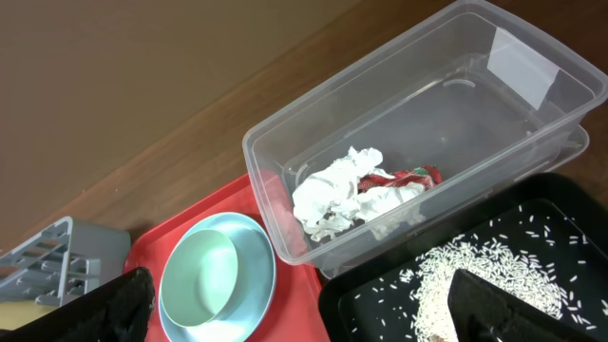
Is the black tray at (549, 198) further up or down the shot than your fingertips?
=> up
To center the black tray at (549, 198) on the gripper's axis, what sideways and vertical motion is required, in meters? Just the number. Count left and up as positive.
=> -0.249, -0.082
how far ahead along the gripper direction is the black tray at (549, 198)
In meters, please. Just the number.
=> 0.199
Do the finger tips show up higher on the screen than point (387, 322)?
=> yes
